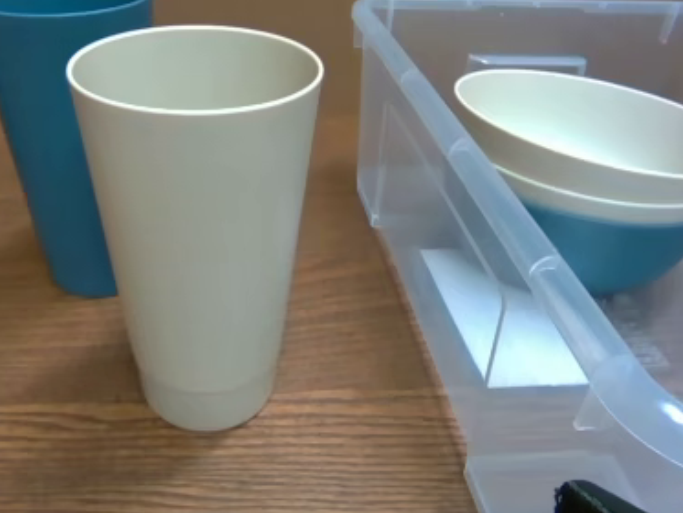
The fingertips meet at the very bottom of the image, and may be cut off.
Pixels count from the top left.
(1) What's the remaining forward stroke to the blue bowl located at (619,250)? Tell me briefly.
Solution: 0.224 m more.
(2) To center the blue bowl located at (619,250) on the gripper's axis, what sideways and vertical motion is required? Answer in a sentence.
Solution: Move 0.191 m right and 0.049 m down.
